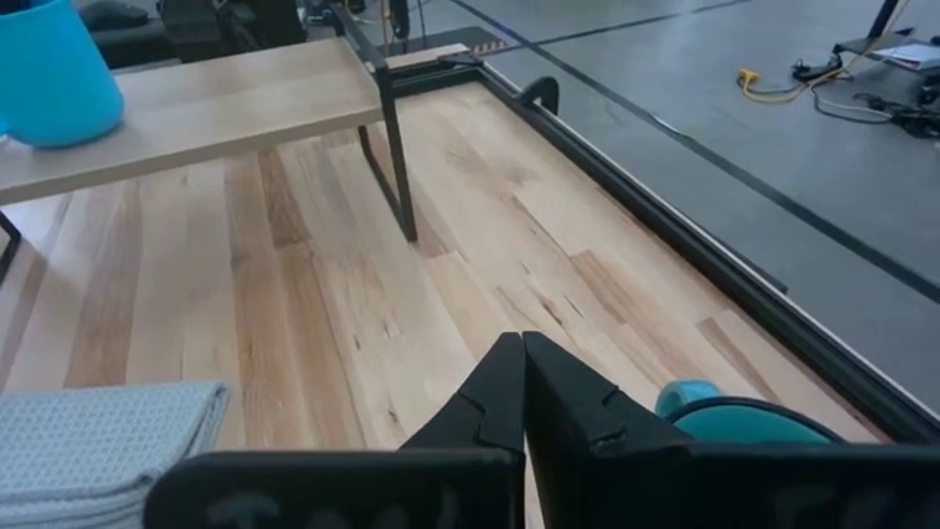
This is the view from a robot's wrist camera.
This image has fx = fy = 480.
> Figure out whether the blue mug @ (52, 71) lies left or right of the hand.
left
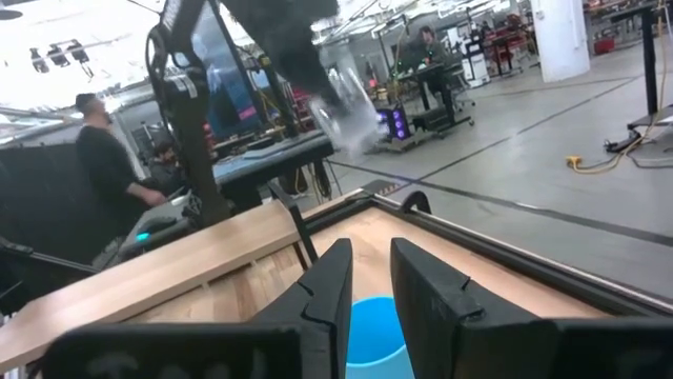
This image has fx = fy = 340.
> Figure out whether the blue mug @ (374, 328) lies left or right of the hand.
right
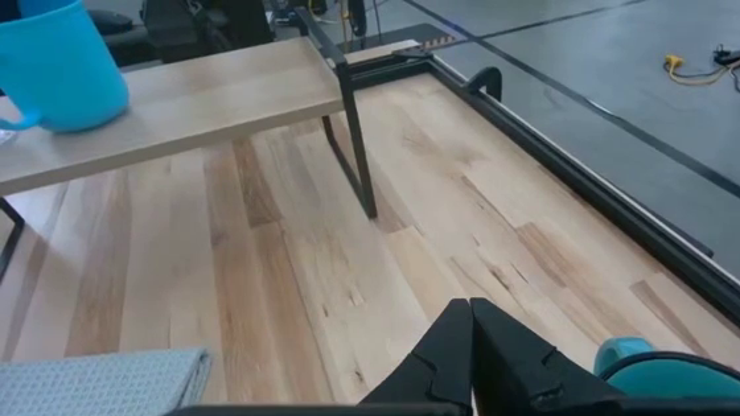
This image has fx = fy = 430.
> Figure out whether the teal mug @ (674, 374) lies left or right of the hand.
right
